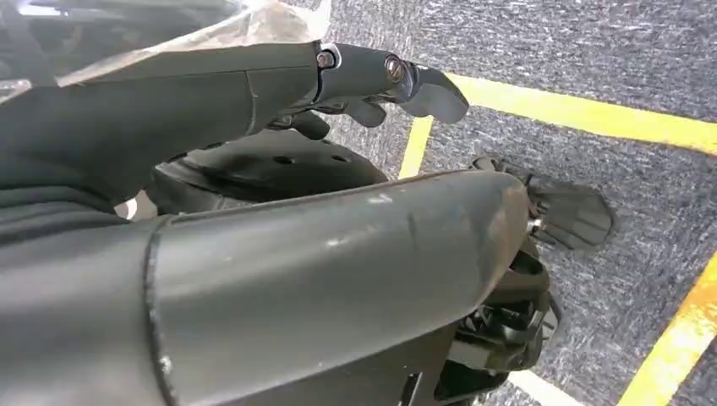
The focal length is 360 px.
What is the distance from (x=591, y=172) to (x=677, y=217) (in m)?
0.119

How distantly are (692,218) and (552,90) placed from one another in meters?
0.256

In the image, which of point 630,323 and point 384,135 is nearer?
point 630,323

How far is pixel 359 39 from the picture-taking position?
78.7 centimetres

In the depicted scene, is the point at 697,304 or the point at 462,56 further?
the point at 462,56

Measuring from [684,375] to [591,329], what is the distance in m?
0.115

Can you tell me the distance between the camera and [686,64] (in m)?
0.462

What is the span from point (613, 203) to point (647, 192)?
42 millimetres

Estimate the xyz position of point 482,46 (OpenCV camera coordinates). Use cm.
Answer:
(20.4, -27.6, 62.6)

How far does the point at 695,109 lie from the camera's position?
46.0 centimetres

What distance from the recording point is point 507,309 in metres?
0.230

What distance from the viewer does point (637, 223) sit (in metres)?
0.506

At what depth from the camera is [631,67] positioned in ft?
1.633

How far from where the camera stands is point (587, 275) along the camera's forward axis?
55.2 cm

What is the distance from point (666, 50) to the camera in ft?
1.552

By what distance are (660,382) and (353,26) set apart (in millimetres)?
832

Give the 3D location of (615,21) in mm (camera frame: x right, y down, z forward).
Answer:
(354, -259, 504)

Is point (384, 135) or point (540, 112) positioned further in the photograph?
point (384, 135)

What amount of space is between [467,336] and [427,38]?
62.1cm

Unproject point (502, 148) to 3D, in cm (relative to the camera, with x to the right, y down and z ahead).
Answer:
(23.6, -9.7, 62.0)

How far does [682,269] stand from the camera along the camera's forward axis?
48.0 centimetres
